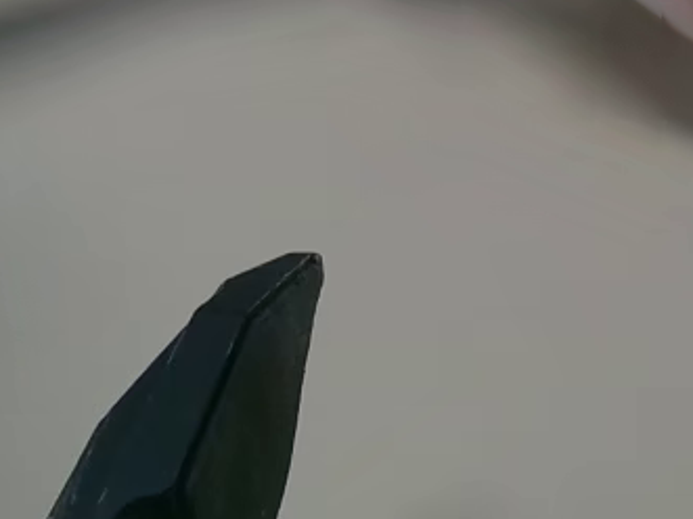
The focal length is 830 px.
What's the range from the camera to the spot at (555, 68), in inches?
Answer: 11.9 inches
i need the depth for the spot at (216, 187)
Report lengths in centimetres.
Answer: 26.3 centimetres
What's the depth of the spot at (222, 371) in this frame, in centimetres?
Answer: 9.5 centimetres
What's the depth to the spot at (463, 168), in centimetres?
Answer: 25.6 centimetres
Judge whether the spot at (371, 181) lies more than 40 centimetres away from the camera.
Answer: no
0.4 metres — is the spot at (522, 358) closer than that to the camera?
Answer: yes
